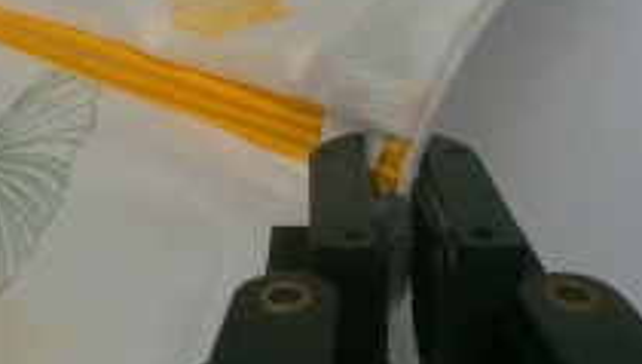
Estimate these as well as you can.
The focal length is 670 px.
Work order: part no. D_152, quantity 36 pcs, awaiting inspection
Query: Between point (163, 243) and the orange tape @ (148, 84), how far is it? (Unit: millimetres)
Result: 46 mm
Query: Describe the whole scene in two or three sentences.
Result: A dark two-jawed gripper reaches in from the bottom and holds the edge of a whitish, fabric-like item. The item has a yellow-orange strip running across it and leaf-like or shell-like prints in green and yellow. A plain pale grey surface fills the right side.
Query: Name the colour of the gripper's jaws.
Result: Black or very dark grey
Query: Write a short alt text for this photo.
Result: Gripper pinching a patterned fabric edge
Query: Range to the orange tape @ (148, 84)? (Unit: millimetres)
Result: 174 mm
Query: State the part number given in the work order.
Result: D_152
